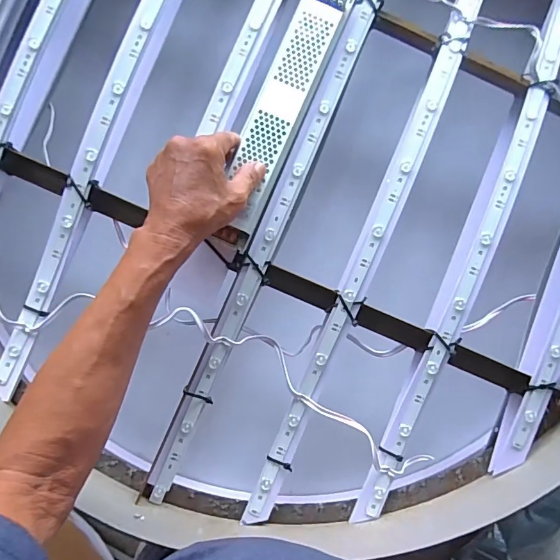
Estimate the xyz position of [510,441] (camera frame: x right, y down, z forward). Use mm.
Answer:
(261, 184, 478)

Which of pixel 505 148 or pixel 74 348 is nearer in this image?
pixel 74 348

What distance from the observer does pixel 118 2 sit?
52.3 cm

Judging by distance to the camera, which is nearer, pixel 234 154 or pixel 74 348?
pixel 74 348

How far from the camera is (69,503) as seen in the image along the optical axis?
0.324 metres

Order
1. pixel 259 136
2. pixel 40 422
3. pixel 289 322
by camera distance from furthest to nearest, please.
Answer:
1. pixel 289 322
2. pixel 259 136
3. pixel 40 422

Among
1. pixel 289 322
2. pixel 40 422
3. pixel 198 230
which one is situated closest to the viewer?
pixel 40 422

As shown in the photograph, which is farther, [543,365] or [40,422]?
[543,365]

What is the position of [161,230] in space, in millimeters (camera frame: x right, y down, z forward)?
(-101, -42, 368)

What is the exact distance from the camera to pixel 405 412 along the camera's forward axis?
47.9cm

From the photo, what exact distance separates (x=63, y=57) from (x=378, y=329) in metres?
0.477

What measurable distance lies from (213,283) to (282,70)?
0.241 m

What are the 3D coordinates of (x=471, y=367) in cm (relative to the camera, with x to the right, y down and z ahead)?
(23.1, 10.6, 51.1)

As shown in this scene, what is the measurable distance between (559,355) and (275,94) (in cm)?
42.0

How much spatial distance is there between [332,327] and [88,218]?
0.303 metres

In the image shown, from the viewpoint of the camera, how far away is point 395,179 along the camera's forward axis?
0.471 meters

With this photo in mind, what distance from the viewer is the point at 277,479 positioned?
1.562 ft

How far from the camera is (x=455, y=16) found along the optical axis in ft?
1.665

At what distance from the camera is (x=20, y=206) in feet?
1.662

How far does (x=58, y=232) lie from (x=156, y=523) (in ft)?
1.070

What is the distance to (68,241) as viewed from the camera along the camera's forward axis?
476 millimetres

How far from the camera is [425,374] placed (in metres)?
0.474

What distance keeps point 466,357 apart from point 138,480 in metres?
0.411
